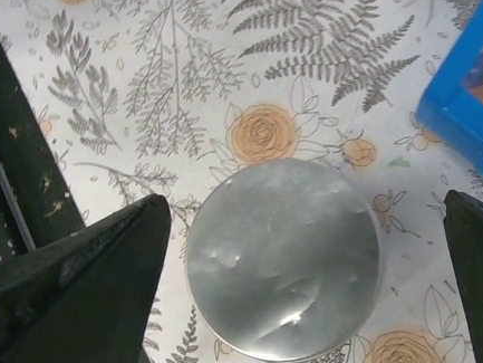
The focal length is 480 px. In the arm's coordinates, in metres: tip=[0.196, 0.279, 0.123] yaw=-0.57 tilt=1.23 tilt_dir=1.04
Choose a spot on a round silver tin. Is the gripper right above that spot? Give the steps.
Round silver tin: pixel (281, 250)
Where the gripper would land: (318, 233)
Gap right in the image ≈ -0.015 m
Gap up in the image ≈ -0.006 m
Image right, in the arm's axes = (cos(yaw), sin(yaw)) = (cos(-0.57), sin(-0.57)) = (0.842, -0.540)
Image up, in the arm's axes = (-sin(yaw), cos(yaw)) = (0.540, 0.842)
Move = gap right * image right + gap up * image up = -0.015 * (0.842, -0.540) + (-0.006) * (0.540, 0.842) = (-0.016, 0.003) m
Target = tip + move = (0.196, 0.279) + (-0.016, 0.003) = (0.180, 0.282) m
Length of the move = sqrt((-0.016)^2 + 0.003^2) = 0.016 m
Lined up (within 0.02 m)? 0.016 < 0.02, so yes
